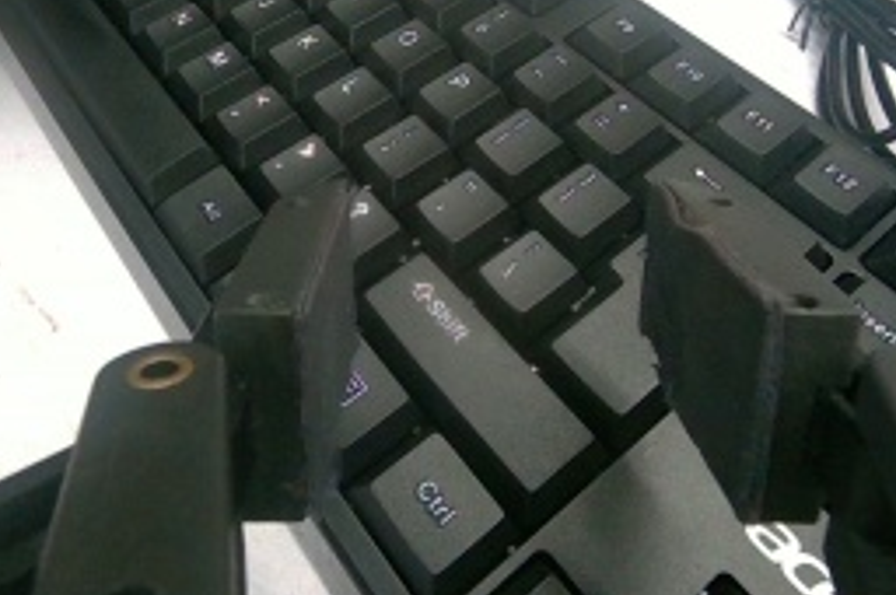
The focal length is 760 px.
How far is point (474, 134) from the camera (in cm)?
16.2
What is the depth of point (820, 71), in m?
0.195
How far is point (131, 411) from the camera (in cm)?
6.3
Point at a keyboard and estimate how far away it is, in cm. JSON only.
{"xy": [313, 22], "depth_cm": 18.9}
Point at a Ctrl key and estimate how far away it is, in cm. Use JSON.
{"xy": [425, 505], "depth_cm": 11.6}
